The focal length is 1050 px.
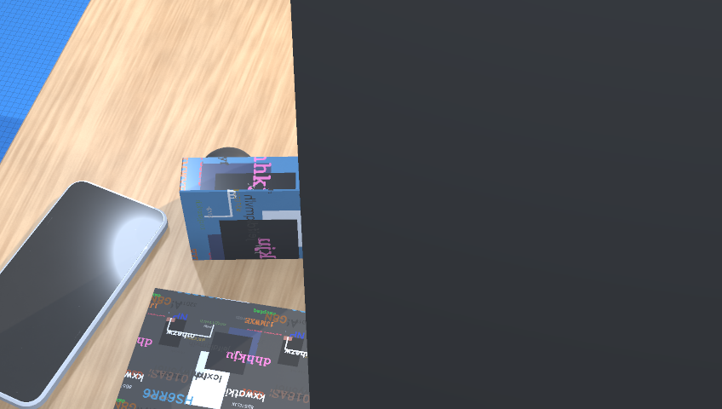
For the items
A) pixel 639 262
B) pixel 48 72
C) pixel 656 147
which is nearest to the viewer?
pixel 656 147

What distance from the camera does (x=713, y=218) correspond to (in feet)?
0.968

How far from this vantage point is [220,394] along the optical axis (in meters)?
0.590

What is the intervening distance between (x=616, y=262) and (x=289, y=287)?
36.0cm

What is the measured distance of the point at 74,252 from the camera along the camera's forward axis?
0.662m

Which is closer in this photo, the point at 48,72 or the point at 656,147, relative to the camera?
the point at 656,147

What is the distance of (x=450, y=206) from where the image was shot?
1.056 feet

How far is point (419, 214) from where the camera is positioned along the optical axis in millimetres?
329

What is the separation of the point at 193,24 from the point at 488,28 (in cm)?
56.9

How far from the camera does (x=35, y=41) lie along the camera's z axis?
185.7cm

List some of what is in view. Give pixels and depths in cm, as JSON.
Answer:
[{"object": "phone", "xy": [68, 285], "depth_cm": 64.7}, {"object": "box", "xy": [242, 207], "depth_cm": 62.6}]

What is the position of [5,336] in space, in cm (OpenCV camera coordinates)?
(-21.2, 7.9, 62.4)

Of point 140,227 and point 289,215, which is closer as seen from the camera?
point 289,215

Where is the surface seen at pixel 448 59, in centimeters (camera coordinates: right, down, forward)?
(2.3, -3.8, 27.4)

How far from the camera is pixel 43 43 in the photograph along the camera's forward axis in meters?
1.853

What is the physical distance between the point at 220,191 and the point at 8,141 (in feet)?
3.981

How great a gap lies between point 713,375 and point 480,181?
117 millimetres

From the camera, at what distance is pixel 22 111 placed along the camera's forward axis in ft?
5.763
